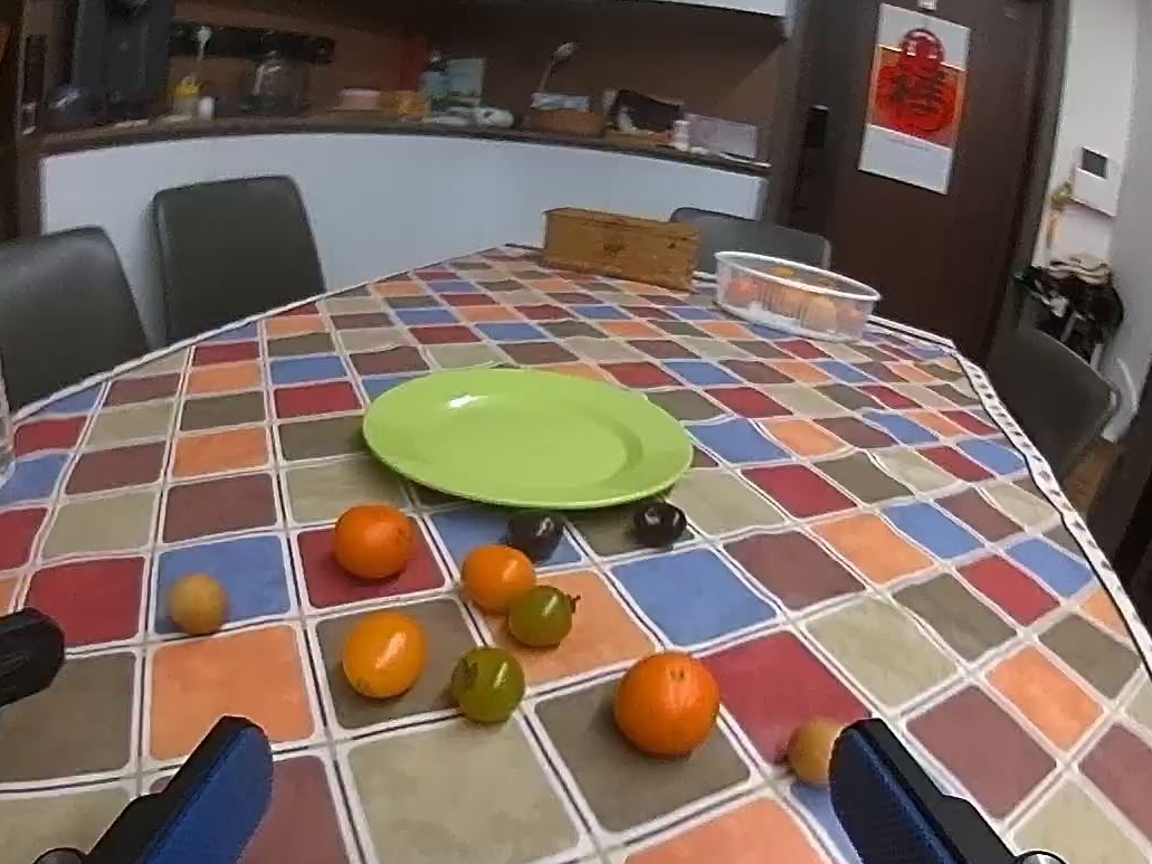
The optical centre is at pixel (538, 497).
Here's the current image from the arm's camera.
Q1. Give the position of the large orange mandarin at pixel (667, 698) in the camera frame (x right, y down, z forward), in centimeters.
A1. (4.1, 6.4, 23.6)

